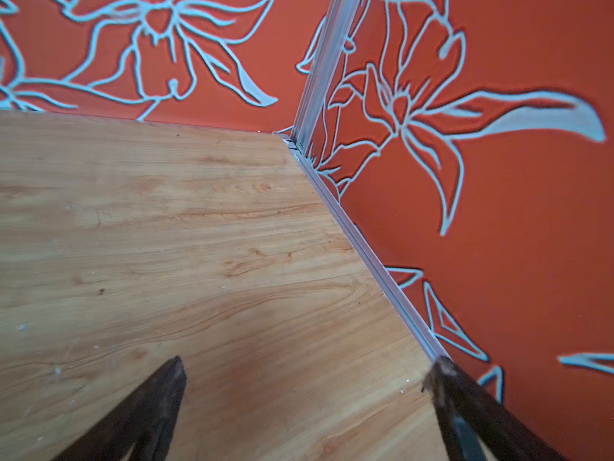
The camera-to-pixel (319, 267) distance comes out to 32.1 cm.
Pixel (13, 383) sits 16.7 cm from the camera.
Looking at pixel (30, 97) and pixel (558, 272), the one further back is pixel (30, 97).
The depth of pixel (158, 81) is 40.0 cm.
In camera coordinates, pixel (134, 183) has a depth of 31.0 cm.
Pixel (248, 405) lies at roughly 20.2 cm from the camera.
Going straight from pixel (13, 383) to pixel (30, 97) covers 37.0 cm.
